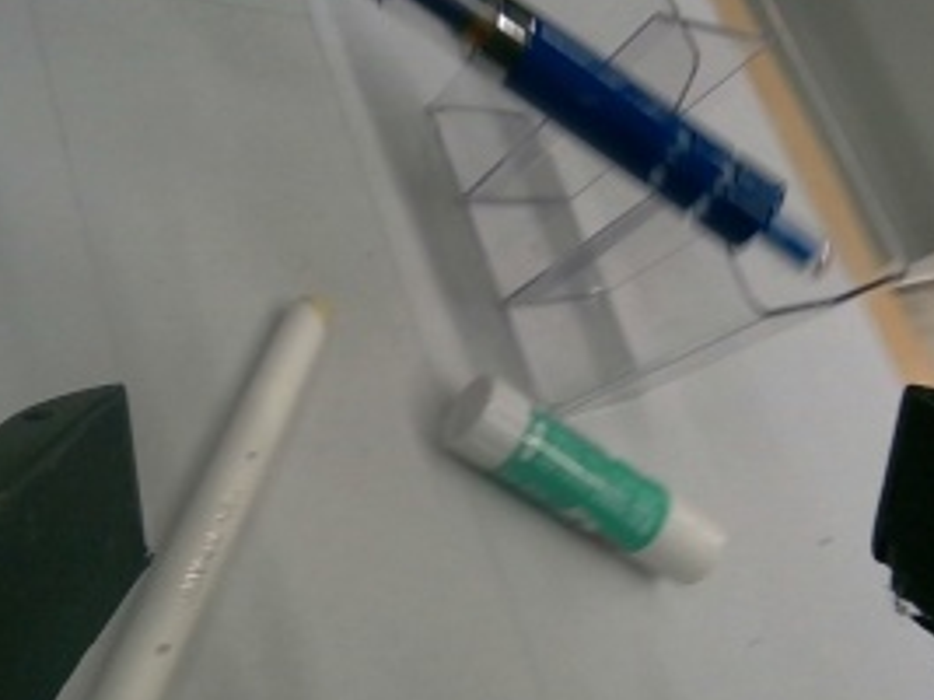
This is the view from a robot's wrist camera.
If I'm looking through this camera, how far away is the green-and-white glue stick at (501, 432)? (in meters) approximately 0.216m
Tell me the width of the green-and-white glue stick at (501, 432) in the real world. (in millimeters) approximately 25mm
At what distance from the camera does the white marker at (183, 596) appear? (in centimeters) approximately 16.5cm
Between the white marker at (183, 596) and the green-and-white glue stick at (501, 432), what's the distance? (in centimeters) approximately 9.5cm
